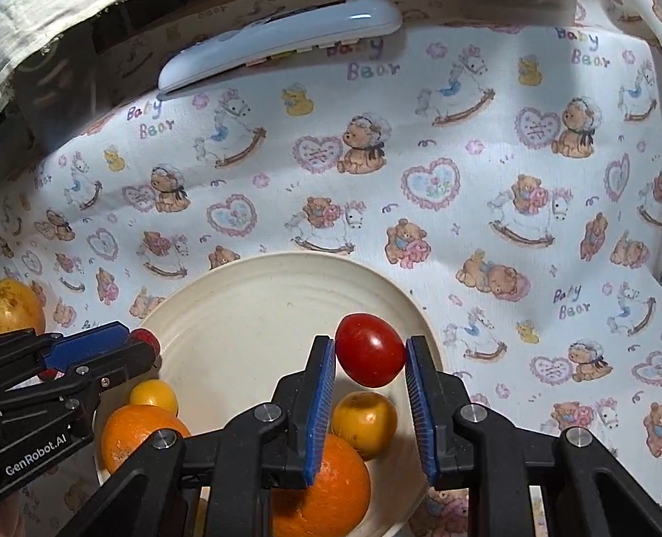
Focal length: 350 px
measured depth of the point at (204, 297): 8.9 in
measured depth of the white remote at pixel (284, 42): 5.6 in
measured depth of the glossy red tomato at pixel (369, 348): 4.6 in
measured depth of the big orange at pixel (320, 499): 3.9 in
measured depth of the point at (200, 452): 2.9 in
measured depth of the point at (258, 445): 2.8 in
